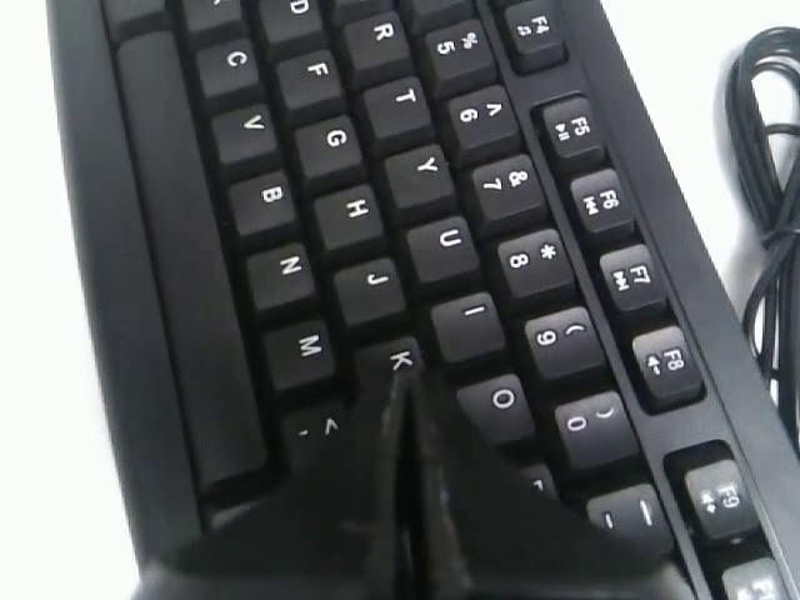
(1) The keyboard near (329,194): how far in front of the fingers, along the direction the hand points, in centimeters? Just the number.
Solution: 4.3
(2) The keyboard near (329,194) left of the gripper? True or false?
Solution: True.
